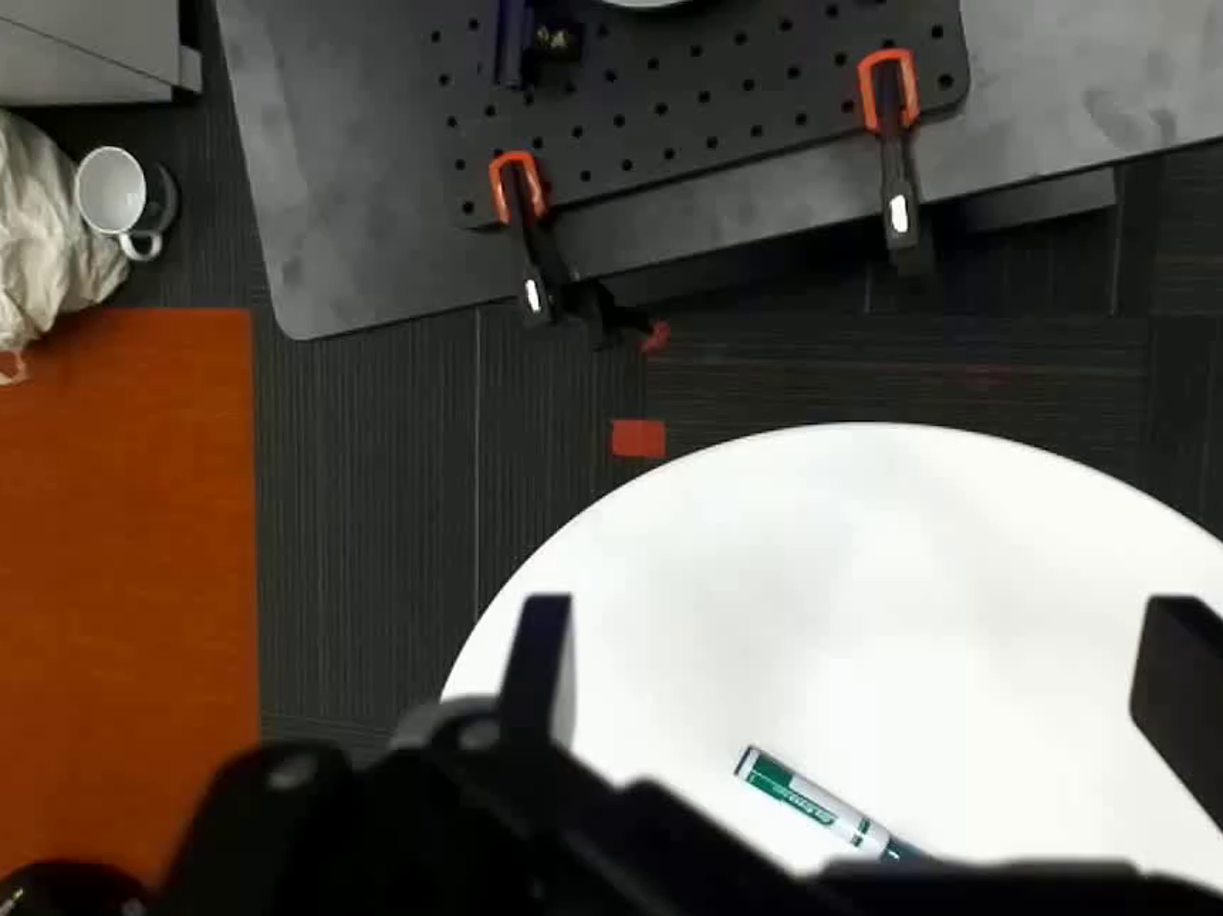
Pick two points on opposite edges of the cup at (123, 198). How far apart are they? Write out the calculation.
Actual size ≈ 10.4 cm
Opposite edges: (108, 234), (139, 162)
Size in the image = √((139 − 108)² + (234 − 162)²) = 78 px
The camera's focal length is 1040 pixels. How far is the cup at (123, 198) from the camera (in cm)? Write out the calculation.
Depth = focal length × actual size / size in the image = 1040 × 10.4 / 78 = 138.7 cm
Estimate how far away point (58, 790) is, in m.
1.592
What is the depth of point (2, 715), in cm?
160.5
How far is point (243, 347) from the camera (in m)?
1.428
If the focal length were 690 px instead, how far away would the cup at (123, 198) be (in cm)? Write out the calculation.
Depth = focal length × actual size / size in the image = 690 × 10.4 / 78 = 92.0 cm
